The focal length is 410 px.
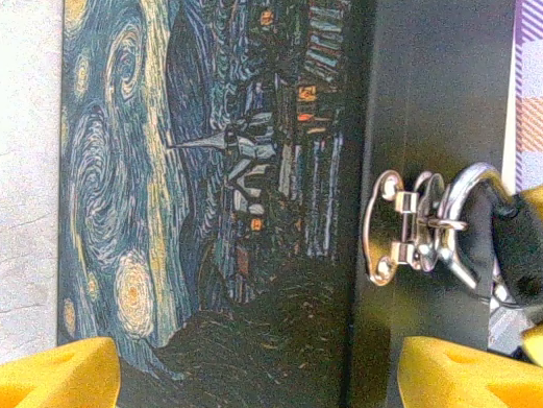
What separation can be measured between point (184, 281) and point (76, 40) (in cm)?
12.5

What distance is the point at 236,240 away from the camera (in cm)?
10.2

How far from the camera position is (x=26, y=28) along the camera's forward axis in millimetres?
189

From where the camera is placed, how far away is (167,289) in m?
0.124

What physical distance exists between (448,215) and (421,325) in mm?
29

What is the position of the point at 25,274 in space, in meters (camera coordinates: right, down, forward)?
(-0.122, 0.035, 0.198)

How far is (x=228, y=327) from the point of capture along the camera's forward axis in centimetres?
10.6

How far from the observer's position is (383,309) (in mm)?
91

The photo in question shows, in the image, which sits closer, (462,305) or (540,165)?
(462,305)

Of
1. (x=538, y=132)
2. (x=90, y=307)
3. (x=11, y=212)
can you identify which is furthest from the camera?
(x=538, y=132)

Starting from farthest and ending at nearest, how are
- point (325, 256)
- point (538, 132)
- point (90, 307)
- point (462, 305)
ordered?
point (538, 132), point (90, 307), point (462, 305), point (325, 256)

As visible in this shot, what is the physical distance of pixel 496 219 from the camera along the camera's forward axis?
111mm

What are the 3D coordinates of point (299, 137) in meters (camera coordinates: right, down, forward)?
(0.006, -0.014, 0.089)

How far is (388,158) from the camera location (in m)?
0.088

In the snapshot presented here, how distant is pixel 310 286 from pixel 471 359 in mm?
33

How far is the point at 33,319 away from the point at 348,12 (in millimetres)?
206

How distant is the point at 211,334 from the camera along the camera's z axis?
111 millimetres

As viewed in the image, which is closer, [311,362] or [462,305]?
[311,362]

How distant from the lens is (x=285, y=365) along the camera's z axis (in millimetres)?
95

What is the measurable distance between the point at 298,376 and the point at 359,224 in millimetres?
37

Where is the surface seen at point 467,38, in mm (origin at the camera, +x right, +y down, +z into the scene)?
(53, -45, 112)

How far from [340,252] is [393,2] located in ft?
0.173

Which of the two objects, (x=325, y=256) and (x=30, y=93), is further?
(x=30, y=93)
